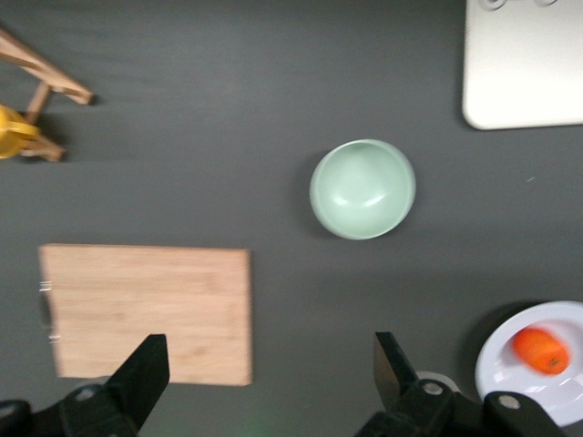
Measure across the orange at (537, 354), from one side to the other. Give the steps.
Physical size ≈ 6.2 cm
Opposite edges: (529, 366), (553, 334)
Size in pixels = sqrt((553 - 529)^2 + (366 - 334)^2) = 40 px
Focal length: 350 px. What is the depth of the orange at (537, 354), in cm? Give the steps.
Distance = focal length * physical size / size in pixels = 350 * 6.2 / 40 = 54.2 cm
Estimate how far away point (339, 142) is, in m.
0.52
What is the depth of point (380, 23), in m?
0.48
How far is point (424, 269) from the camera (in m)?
0.55
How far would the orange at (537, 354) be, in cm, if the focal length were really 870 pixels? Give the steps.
Distance = focal length * physical size / size in pixels = 870 * 6.2 / 40 = 134.8 cm
